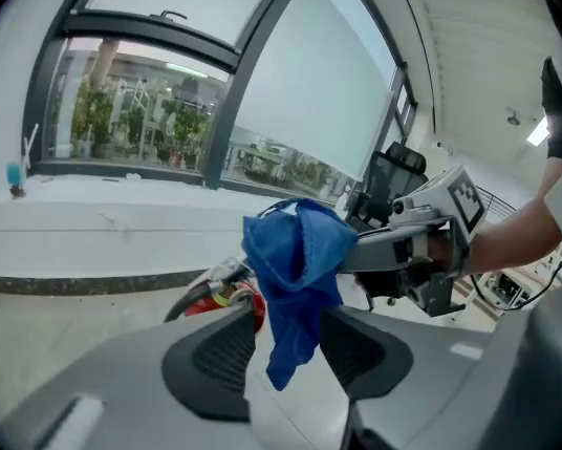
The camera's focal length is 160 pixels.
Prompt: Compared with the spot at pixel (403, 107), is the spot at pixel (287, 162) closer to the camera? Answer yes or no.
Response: yes

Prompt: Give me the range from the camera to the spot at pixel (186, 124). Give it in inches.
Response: 25.0 inches

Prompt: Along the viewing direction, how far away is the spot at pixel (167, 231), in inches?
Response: 19.7 inches

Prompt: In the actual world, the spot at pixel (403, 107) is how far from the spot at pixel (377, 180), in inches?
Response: 73.1 inches

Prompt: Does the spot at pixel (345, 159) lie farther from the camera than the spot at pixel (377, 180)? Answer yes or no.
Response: yes

